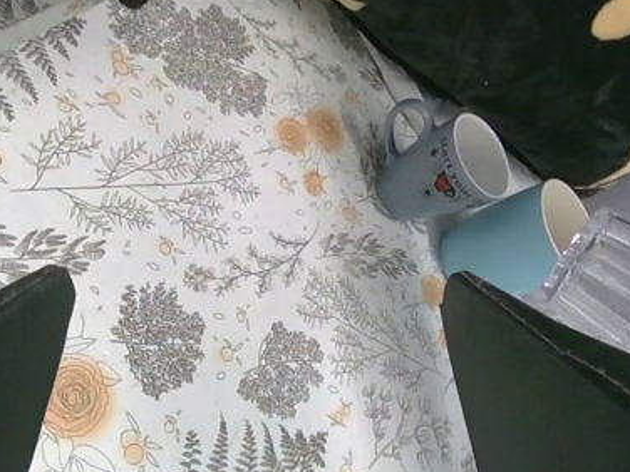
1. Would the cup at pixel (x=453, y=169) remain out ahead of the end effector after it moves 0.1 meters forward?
yes
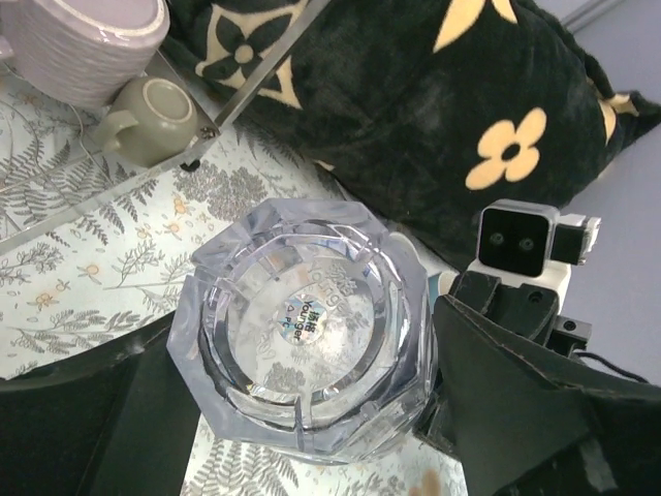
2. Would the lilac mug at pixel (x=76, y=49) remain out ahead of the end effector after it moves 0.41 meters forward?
no
